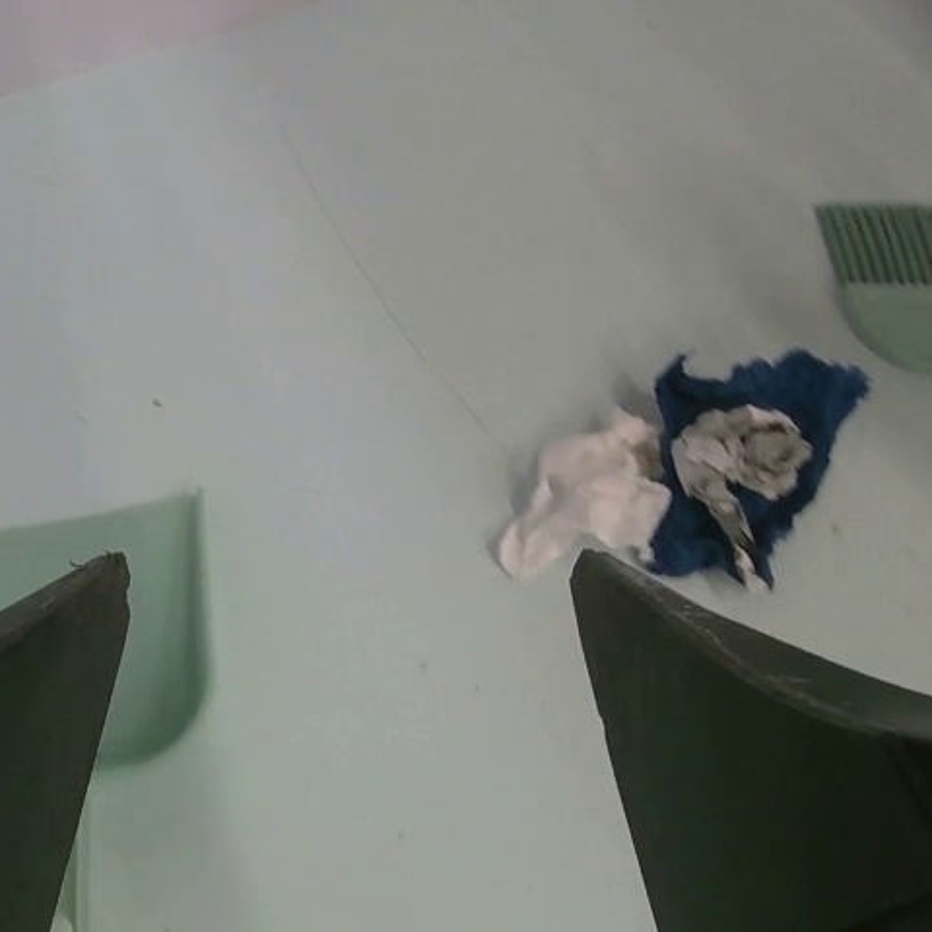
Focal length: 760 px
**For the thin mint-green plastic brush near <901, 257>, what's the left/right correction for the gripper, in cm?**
31.6 centimeters right.

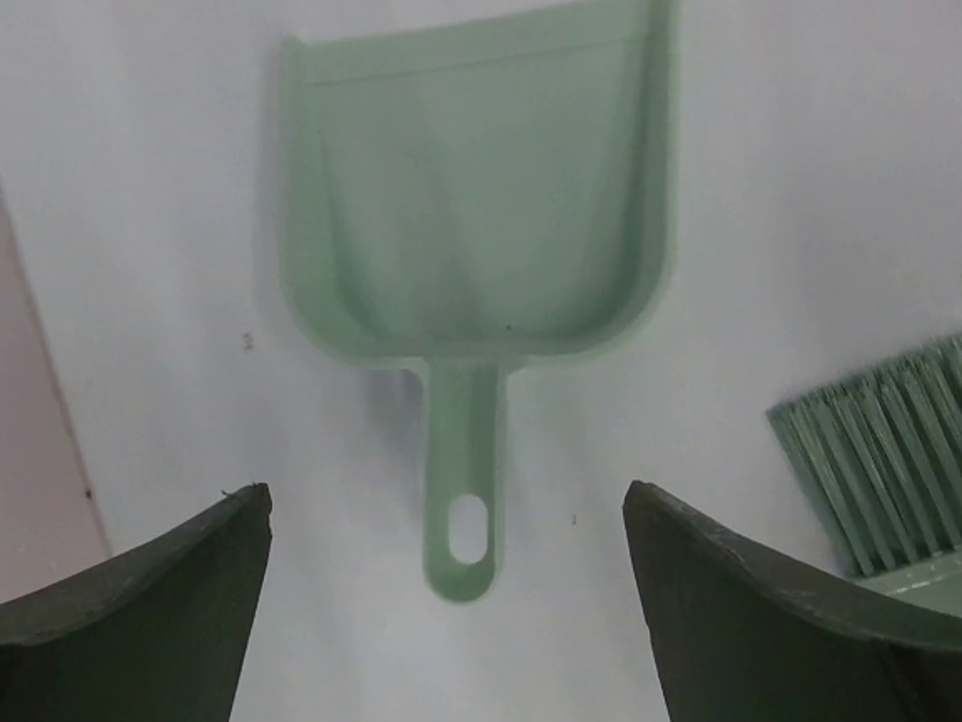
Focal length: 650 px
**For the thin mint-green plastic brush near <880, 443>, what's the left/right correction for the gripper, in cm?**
14.2 centimeters right.

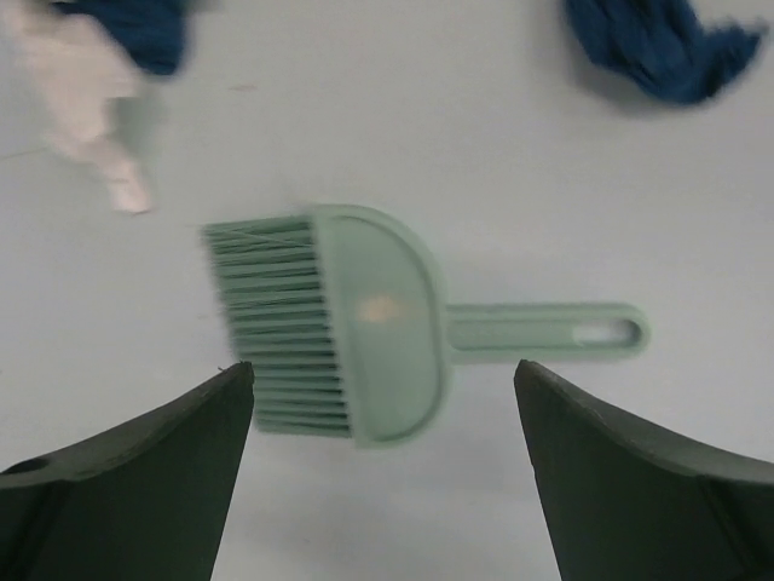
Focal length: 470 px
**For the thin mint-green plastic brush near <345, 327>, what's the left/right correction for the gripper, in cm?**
2.0 centimeters left.

